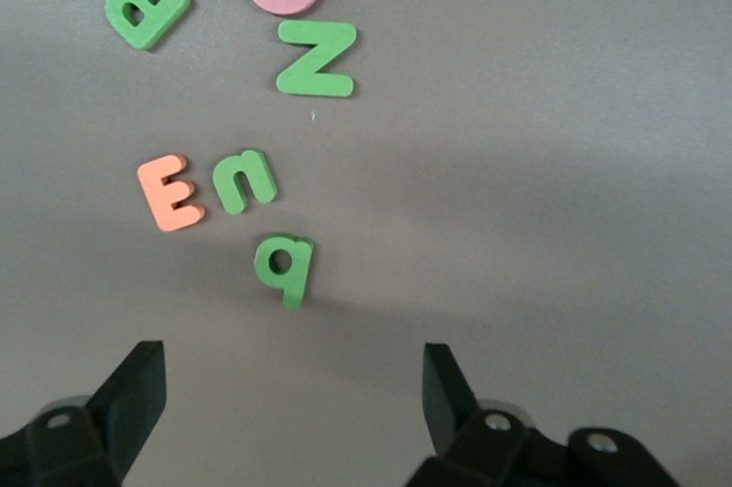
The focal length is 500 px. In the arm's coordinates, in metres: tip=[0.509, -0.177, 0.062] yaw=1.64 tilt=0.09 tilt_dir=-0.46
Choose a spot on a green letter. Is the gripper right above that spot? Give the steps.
Green letter: at (333, 37)
Where the gripper would land: (309, 296)
Error right in the image ~ 0.013 m
Error up in the image ~ 0.115 m
Image right, in the arm's axes = (cos(yaw), sin(yaw)) = (cos(1.64), sin(1.64)) = (-0.069, 0.998)
Image up, in the arm's axes = (-sin(yaw), cos(yaw)) = (-0.998, -0.069)
Move = error right * image right + error up * image up = 0.013 * (-0.069, 0.998) + 0.115 * (-0.998, -0.069) = (-0.116, 0.005) m
Goal = tip + move = (0.509, -0.177) + (-0.116, 0.005) = (0.393, -0.172) m
Distance to move = sqrt((-0.116)**2 + 0.005**2) = 0.116 m
Lined up (within 0.02 m)? 0.116 >= 0.02, so no
